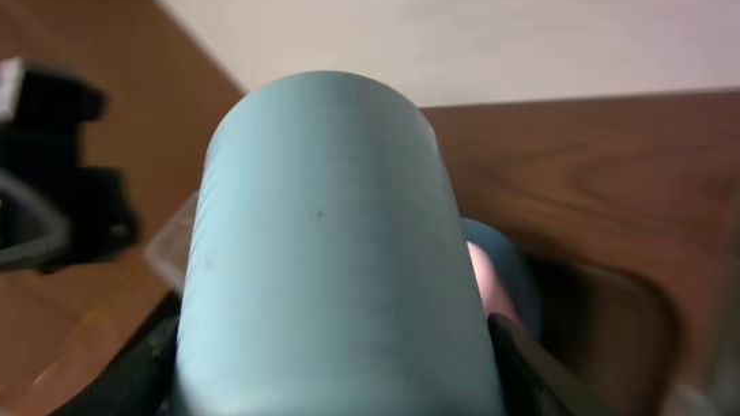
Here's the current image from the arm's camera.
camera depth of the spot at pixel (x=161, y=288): 78.0 cm.
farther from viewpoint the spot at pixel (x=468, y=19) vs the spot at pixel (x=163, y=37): The spot at pixel (x=163, y=37).
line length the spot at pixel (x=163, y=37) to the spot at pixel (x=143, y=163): 27.7 cm.
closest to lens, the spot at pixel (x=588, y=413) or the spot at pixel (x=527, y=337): The spot at pixel (x=588, y=413).
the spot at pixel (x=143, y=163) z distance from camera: 91.8 cm.
